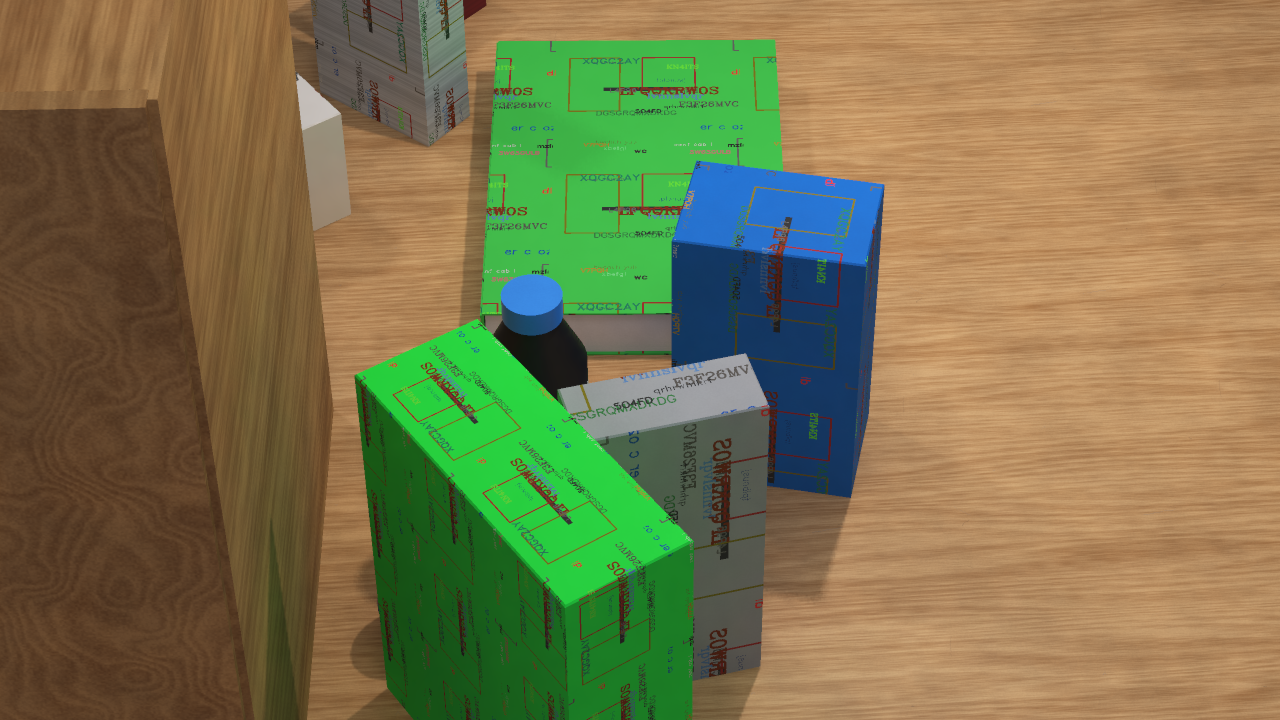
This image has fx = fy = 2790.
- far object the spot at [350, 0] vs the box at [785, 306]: spot at [350, 0]
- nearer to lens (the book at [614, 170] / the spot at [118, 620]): spot at [118, 620]
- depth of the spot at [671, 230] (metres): 1.55
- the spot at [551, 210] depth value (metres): 1.57
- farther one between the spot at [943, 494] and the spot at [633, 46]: spot at [633, 46]
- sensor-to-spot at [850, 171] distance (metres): 1.64
